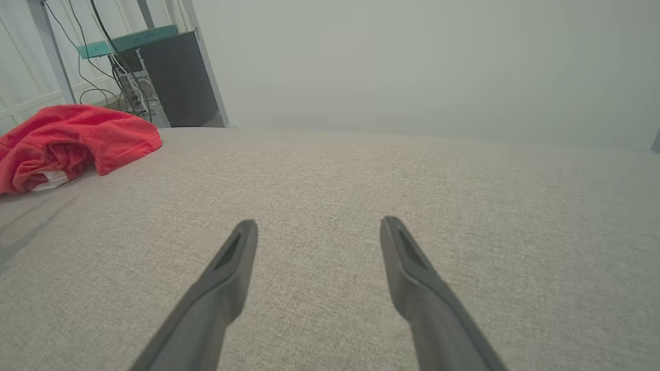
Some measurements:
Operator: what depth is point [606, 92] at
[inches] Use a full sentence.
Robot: Looking through the camera, point [606, 92] is about 19.7 inches away.
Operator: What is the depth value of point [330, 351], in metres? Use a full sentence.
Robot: Looking through the camera, point [330, 351] is about 0.150 metres away.
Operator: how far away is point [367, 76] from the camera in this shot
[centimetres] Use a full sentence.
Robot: Looking through the camera, point [367, 76] is about 65.5 centimetres away.
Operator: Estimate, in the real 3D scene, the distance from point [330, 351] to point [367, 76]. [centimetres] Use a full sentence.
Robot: The Euclidean distance from point [330, 351] to point [367, 76] measures 59.7 centimetres.
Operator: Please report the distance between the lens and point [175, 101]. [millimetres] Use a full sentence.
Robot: The distance between the lens and point [175, 101] is 1455 millimetres.
